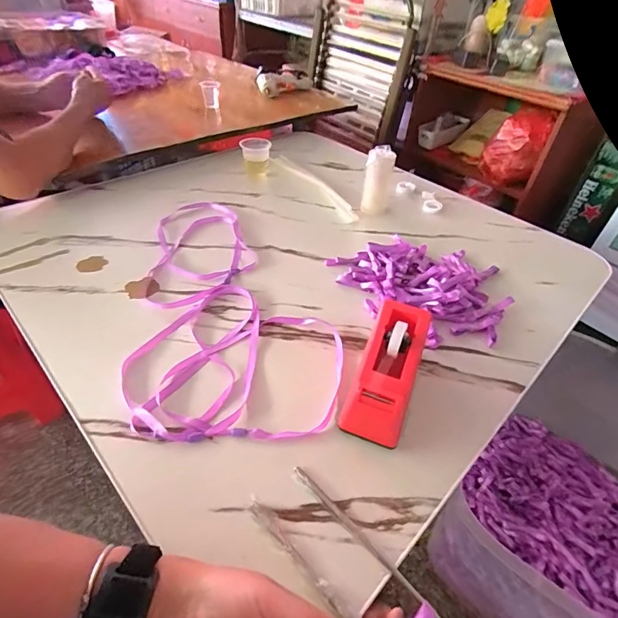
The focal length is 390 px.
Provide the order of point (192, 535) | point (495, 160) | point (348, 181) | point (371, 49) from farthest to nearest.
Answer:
1. point (371, 49)
2. point (495, 160)
3. point (348, 181)
4. point (192, 535)

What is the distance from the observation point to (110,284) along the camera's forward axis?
54.5cm

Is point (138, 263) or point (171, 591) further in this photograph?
point (138, 263)

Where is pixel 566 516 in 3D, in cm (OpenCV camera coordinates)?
(42.7, 34.5, 64.4)

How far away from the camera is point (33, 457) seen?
45.12 inches

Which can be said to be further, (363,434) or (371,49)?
(371,49)

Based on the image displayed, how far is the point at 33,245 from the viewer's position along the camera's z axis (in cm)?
61.2

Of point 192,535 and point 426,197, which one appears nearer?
point 192,535

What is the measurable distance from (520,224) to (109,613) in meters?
0.838

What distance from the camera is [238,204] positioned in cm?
74.5

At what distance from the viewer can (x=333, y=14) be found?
192.8cm

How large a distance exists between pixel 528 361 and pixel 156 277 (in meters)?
0.520

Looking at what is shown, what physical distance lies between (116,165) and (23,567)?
0.756 metres

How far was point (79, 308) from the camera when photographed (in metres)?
0.527

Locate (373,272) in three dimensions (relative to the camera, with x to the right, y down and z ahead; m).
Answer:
(0.098, -0.055, 0.586)

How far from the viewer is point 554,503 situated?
0.657 metres

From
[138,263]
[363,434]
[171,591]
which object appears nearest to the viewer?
[171,591]

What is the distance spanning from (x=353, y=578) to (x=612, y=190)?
1.763m

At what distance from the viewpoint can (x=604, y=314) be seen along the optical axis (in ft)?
4.791

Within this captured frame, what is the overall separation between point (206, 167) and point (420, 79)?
1.247m

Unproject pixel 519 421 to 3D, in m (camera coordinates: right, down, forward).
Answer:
(0.465, 0.249, 0.857)

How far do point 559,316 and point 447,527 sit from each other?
0.378 m

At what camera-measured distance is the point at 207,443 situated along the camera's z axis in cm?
37.9
